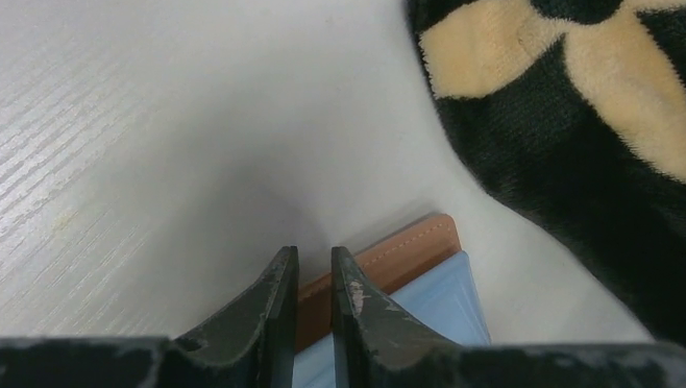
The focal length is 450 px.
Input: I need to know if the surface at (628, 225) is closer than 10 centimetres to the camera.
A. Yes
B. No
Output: B. No
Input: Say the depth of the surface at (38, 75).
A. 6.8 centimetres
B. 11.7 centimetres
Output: B. 11.7 centimetres
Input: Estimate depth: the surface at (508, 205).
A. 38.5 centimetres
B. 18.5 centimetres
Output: B. 18.5 centimetres
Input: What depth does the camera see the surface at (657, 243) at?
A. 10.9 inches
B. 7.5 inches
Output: B. 7.5 inches
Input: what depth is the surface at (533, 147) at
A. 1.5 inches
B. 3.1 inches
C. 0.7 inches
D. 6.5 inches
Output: D. 6.5 inches
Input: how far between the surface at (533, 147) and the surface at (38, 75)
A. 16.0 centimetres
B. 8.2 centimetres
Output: A. 16.0 centimetres
